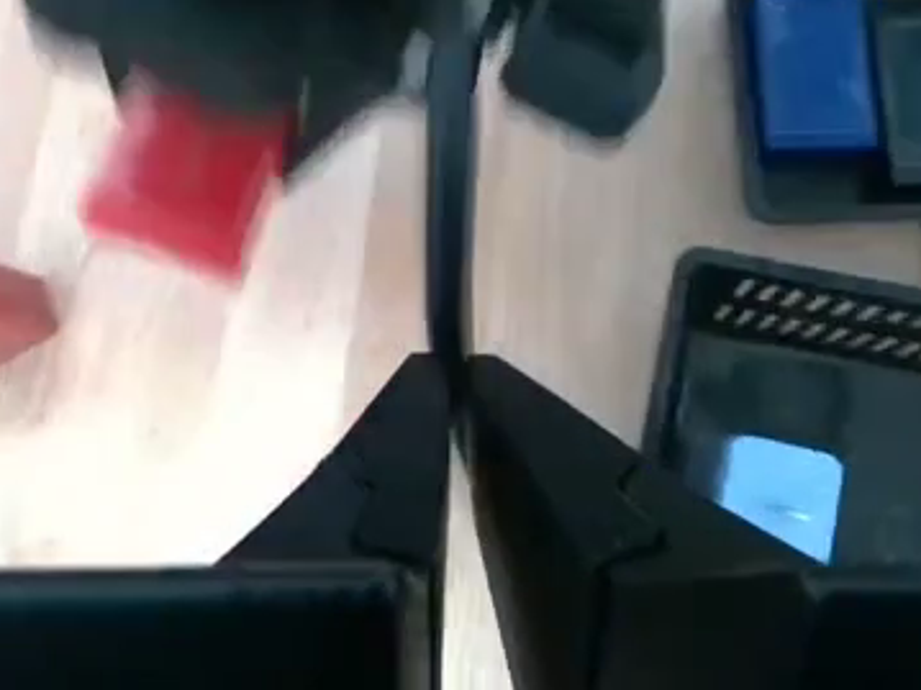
Robot, is the light blue block near column 778, row 488 under 20 cm from your finger tips? Return JSON. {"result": true}
